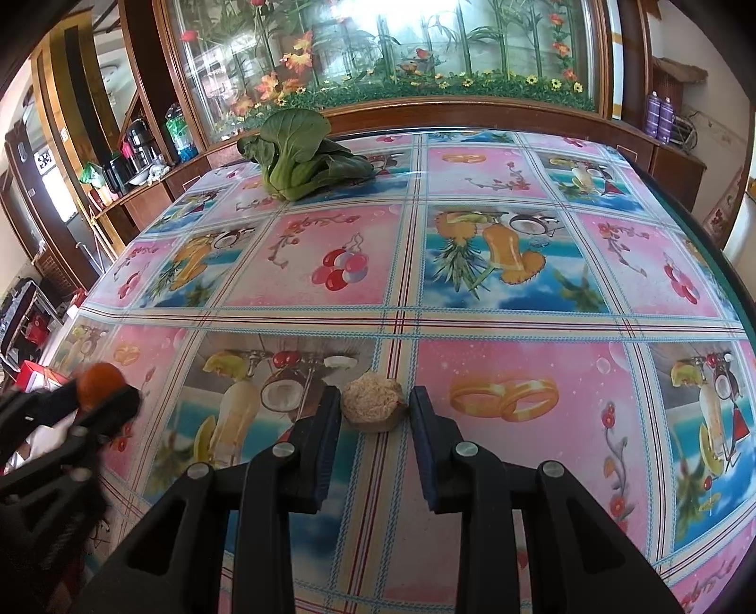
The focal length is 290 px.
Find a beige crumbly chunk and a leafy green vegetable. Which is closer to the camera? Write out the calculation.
Beige crumbly chunk: pixel (373, 405), depth ≈ 11.3 cm
Leafy green vegetable: pixel (297, 160), depth ≈ 26.1 cm
Compare the depths: 11.3 < 26.1
Answer: beige crumbly chunk
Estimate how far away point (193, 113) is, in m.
0.87
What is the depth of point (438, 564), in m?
0.08
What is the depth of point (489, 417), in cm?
11.6
